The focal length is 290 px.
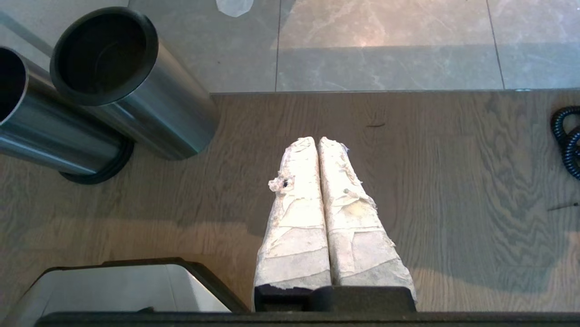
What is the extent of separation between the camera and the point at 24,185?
82.1cm

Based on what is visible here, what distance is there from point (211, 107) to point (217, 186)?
0.693 feet

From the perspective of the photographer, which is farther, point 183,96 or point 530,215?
point 530,215

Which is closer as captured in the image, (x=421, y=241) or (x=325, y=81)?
(x=421, y=241)

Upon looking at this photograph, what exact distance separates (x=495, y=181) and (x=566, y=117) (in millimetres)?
256

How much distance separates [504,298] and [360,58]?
699 mm

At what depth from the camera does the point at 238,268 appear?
715 mm

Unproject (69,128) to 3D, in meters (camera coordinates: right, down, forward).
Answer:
(-0.486, -0.078, 0.637)

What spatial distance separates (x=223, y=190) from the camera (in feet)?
2.529

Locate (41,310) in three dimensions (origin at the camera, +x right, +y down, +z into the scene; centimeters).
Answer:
(-41.2, 24.1, 48.0)

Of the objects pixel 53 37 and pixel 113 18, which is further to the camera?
pixel 53 37

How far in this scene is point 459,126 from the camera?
0.764 meters

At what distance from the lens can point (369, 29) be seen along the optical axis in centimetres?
87.4

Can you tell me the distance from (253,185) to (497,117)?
2.181 feet

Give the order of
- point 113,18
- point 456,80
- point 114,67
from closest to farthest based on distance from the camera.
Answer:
1. point 113,18
2. point 114,67
3. point 456,80

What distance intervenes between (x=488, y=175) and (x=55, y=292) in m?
0.932

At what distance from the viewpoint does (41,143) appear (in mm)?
603

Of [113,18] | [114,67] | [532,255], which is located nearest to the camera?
[113,18]

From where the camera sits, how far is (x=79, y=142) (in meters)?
0.672

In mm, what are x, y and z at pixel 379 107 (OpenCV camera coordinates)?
(241, -154, 798)

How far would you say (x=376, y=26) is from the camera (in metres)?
0.876

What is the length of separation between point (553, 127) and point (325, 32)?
658mm

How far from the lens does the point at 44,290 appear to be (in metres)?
0.481
